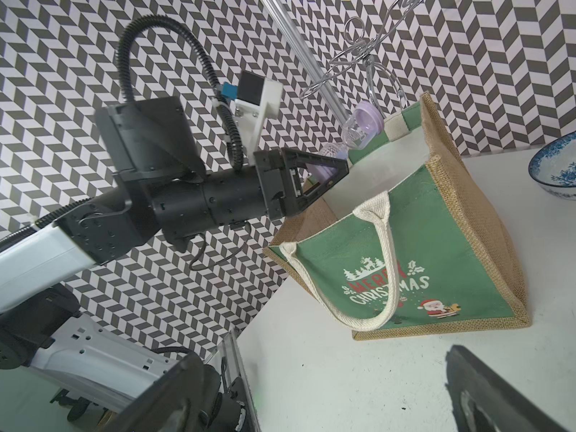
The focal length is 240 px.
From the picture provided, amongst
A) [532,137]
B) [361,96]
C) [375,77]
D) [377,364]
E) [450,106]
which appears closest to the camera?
[377,364]

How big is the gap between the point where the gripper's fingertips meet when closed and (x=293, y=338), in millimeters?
482

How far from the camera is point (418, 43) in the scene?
1.634 feet

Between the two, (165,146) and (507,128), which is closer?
(165,146)

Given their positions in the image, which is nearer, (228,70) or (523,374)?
(523,374)

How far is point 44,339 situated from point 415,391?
51.5 cm

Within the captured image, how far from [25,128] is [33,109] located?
0.137 feet

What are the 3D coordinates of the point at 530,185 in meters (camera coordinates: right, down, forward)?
(0.426, -0.050, 0.384)

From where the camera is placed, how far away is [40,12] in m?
0.557

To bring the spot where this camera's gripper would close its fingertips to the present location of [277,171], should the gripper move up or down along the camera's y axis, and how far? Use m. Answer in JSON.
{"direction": "up", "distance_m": 0.097}

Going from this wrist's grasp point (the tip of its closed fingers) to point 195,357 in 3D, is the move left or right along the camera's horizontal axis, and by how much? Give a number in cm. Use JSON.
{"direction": "left", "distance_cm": 4.4}

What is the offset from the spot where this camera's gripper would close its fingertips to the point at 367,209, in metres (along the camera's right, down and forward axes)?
(0.067, -0.060, 0.128)

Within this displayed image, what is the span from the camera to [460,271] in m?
0.245

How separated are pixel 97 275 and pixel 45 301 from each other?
29.6 centimetres

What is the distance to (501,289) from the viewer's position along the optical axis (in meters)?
0.244

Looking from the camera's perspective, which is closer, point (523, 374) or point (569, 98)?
point (523, 374)

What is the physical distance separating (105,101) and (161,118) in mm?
514

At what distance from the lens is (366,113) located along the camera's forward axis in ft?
0.924

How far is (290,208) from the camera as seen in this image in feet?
0.844

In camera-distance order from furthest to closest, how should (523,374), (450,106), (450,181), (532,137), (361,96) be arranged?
(361,96)
(450,106)
(532,137)
(523,374)
(450,181)

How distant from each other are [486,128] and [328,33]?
0.454 metres

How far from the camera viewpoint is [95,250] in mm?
269

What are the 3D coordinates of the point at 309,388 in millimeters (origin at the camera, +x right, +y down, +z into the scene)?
(39, 286, 412)

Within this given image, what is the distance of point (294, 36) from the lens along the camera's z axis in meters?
0.718

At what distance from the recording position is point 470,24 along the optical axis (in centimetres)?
41.0

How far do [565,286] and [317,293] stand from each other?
0.299 m

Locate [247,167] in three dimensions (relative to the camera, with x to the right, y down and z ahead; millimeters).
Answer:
(-40, -47, 261)
